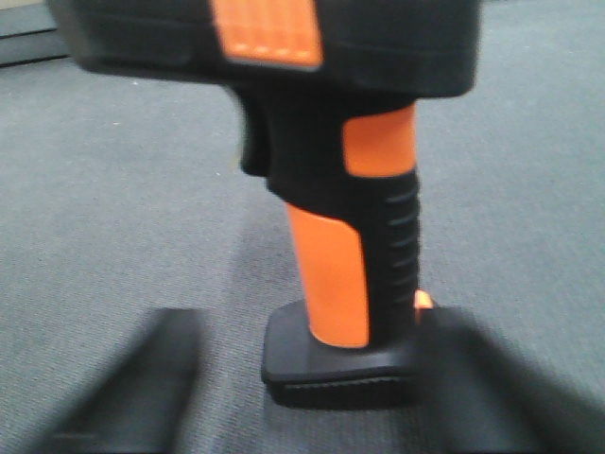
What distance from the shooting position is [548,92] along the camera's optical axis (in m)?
0.392

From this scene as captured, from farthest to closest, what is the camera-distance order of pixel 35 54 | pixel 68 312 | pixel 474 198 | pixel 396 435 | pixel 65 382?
pixel 35 54 → pixel 474 198 → pixel 68 312 → pixel 65 382 → pixel 396 435

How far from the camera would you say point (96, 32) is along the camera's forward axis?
70mm

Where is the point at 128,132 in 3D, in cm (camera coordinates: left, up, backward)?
(16.8, 7.6, -44.9)

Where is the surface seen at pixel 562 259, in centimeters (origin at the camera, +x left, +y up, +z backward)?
(-11.9, -2.2, -22.1)

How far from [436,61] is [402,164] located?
2.7 centimetres

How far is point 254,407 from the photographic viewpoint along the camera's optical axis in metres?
0.165

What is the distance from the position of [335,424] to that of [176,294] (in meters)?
0.134

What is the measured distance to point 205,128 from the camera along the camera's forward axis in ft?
1.430

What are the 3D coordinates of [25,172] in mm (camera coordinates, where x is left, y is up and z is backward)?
(240, 34, -407)

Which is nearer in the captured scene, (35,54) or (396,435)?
(396,435)

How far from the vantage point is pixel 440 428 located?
87 millimetres

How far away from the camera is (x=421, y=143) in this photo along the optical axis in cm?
34.7

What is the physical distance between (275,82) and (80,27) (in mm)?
31

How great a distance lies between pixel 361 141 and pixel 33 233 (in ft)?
1.022

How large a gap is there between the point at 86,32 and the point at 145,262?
0.230 meters

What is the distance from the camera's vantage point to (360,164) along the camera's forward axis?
3.68 inches

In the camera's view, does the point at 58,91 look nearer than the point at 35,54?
Yes

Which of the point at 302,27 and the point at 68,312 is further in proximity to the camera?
the point at 68,312

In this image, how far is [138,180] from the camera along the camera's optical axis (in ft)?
1.223

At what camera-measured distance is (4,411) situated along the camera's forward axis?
21.9 centimetres

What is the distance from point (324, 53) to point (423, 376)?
0.094 metres

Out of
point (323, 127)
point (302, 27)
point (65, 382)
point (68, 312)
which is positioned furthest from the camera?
point (68, 312)
